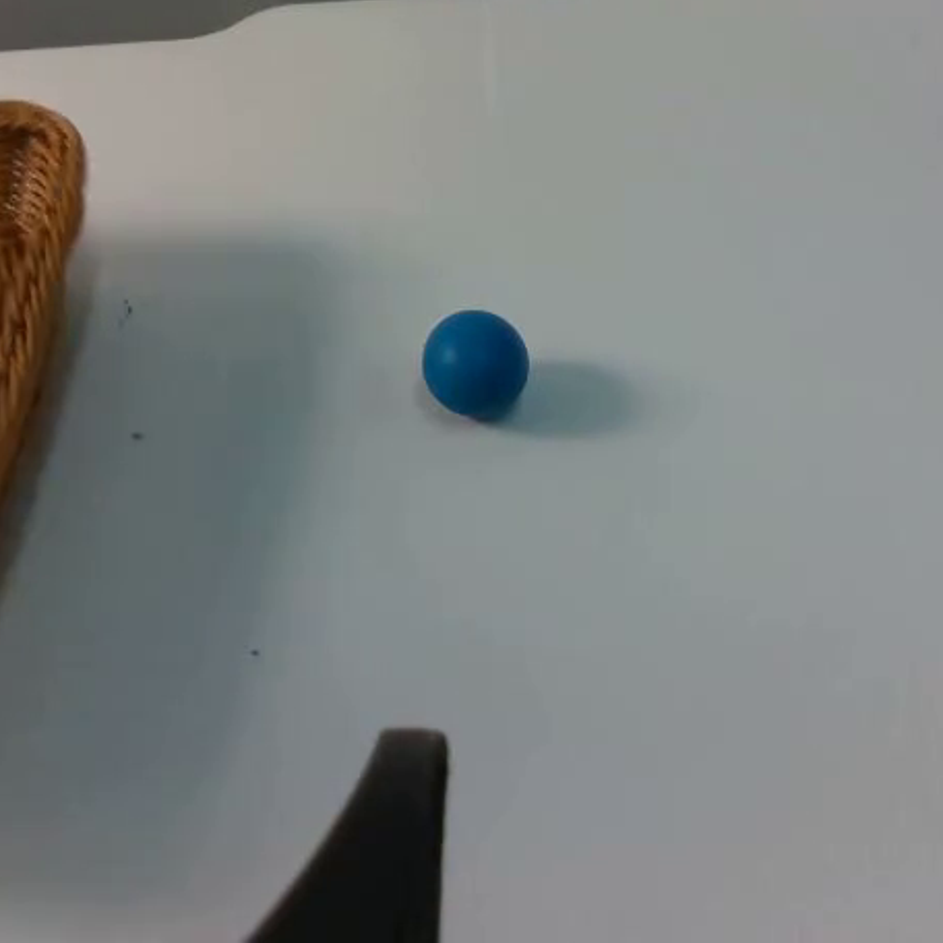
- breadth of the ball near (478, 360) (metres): 0.043
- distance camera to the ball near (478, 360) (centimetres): 49.6
